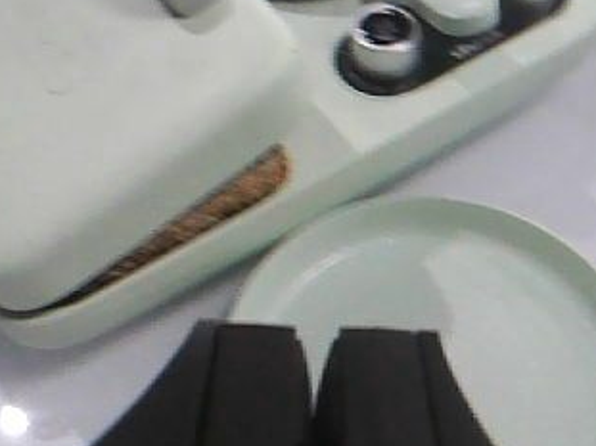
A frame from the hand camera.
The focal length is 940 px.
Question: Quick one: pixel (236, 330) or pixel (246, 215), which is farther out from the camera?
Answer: Pixel (246, 215).

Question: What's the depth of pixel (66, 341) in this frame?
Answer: About 16.1 inches.

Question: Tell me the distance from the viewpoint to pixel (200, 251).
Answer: About 16.0 inches.

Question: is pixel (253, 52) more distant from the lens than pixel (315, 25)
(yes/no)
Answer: No.

